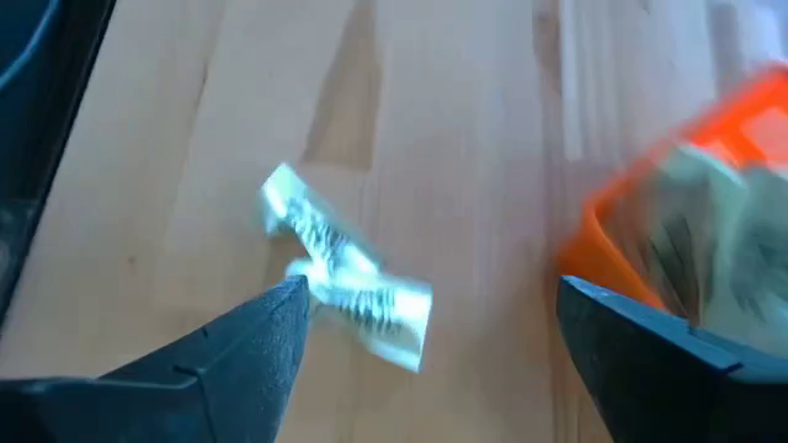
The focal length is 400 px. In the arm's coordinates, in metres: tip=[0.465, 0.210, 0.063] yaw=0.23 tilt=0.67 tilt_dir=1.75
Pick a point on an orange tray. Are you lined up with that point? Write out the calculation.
Orange tray: pixel (740, 131)
Spot straight below the gripper: (420, 311)
Gap right in the image ≈ 0.172 m
Gap up in the image ≈ 0.095 m
Image right, in the arm's axes = (cos(yaw), sin(yaw)) = (cos(0.23), sin(0.23)) = (0.974, 0.228)
Image up, in the arm's axes = (-sin(yaw), cos(yaw)) = (-0.228, 0.974)
Move = gap right × image right + gap up × image up = 0.172 × (0.974, 0.228) + 0.095 × (-0.228, 0.974) = (0.146, 0.132) m
Target = tip + move = (0.465, 0.210) + (0.146, 0.132) = (0.611, 0.342) m
Length of the move = √(0.146² + 0.132²) = 0.197 m
Lined up (within 0.02 m)? 0.197 ≥ 0.02, so no
